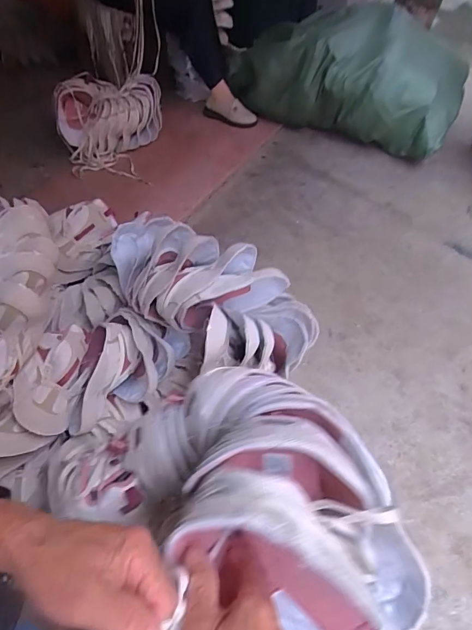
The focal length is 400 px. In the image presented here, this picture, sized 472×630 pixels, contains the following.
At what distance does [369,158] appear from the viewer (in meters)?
1.591

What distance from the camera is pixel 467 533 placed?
0.762 meters

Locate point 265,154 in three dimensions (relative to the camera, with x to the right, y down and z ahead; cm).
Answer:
(11.5, -63.7, 159.0)

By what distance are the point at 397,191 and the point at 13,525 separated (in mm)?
1525

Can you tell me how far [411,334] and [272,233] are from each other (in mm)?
499

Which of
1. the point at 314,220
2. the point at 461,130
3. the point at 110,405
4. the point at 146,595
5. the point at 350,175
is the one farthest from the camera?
the point at 461,130

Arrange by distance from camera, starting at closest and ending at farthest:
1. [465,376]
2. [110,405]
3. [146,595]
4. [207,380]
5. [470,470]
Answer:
[146,595] → [207,380] → [110,405] → [470,470] → [465,376]

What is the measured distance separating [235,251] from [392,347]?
56.9 cm

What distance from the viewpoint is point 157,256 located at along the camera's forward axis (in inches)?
28.95

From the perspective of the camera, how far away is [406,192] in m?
1.446

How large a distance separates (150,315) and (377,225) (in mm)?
925

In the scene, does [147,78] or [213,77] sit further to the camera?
[213,77]

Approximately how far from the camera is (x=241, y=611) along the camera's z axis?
0.261m

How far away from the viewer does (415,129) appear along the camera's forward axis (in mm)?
1530

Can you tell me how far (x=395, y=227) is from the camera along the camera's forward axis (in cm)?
133.5

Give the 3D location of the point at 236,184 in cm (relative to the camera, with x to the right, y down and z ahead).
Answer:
(0.3, -46.6, 143.7)

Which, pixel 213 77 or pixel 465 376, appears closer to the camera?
pixel 465 376

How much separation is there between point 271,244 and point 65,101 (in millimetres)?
945

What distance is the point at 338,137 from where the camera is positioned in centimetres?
164.2

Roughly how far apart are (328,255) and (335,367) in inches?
15.65

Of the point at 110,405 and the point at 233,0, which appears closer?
the point at 110,405

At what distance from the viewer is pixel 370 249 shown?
4.103 feet

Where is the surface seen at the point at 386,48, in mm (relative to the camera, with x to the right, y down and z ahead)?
(521, -922, 1395)
